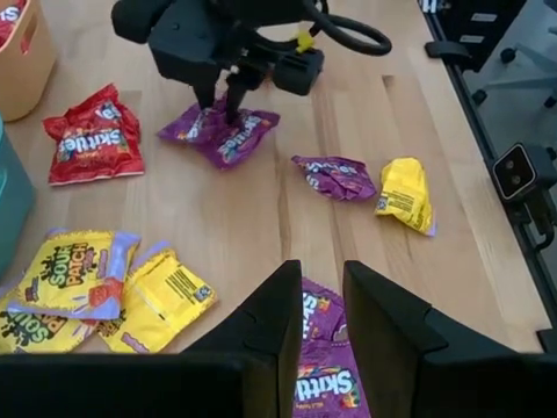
How far away does the spot at <496, 21> sit from the point where this was shot? A rough figure will do.
680 mm from the camera.
Guess how far the spot at <498, 182> is from the lens. A rough figure will do.
It's about 383 mm away.
Estimate the camera's range to the spot at <355, 394>. A rough figure will do.
I'd estimate 264 mm.
